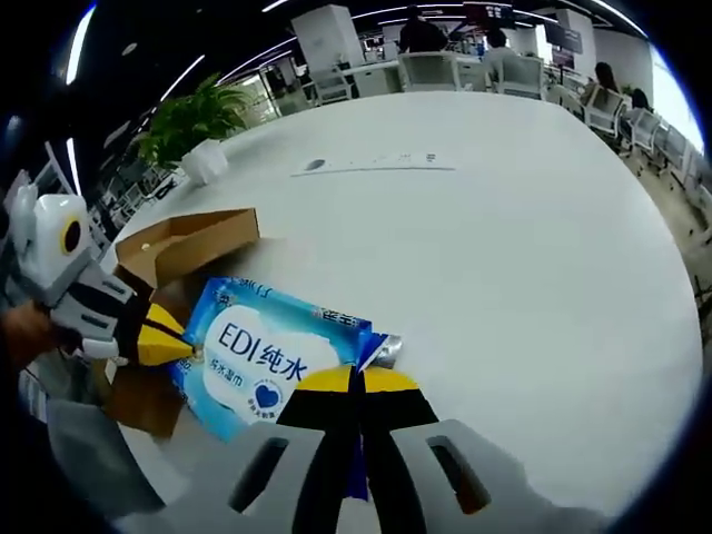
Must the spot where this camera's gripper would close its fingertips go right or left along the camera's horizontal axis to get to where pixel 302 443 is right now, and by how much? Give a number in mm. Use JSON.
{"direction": "left", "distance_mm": 27}

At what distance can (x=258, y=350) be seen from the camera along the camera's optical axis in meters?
0.138

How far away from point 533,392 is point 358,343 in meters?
0.137

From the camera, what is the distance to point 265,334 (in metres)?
0.144

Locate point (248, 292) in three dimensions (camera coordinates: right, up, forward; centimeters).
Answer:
(-8.2, -2.2, 16.5)

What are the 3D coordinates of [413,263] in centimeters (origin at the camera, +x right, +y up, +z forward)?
(5.3, 0.0, 21.8)

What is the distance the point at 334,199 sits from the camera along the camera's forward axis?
32.1 cm

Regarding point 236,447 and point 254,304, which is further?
point 254,304

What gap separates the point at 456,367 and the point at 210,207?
558 millimetres

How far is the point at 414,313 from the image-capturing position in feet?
0.612

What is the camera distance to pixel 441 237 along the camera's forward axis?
0.749 feet

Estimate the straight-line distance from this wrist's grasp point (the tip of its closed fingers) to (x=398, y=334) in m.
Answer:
0.056

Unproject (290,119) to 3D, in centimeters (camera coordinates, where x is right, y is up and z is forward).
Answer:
(-27.3, 59.7, 81.6)

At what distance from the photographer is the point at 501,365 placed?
138mm

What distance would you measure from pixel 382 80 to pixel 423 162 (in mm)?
2819

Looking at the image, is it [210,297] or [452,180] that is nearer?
[210,297]

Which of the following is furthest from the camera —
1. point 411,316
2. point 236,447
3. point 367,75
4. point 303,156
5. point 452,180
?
point 367,75

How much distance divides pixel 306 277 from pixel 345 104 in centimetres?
80.6

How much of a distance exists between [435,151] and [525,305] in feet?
0.937

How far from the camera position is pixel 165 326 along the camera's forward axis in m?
0.135

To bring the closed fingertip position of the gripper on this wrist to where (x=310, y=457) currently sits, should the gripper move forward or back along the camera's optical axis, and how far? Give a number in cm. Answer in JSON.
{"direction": "back", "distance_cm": 8.3}

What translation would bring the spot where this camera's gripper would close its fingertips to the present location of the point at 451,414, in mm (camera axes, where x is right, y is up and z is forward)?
(54, -49, 1)

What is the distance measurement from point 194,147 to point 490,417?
0.818 metres

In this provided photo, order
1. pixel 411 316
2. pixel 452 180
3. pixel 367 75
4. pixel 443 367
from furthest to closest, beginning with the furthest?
pixel 367 75 → pixel 452 180 → pixel 411 316 → pixel 443 367

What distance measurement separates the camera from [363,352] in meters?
0.118

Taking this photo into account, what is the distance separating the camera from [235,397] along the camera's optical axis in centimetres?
12.1

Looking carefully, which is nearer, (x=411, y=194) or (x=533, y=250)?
(x=533, y=250)
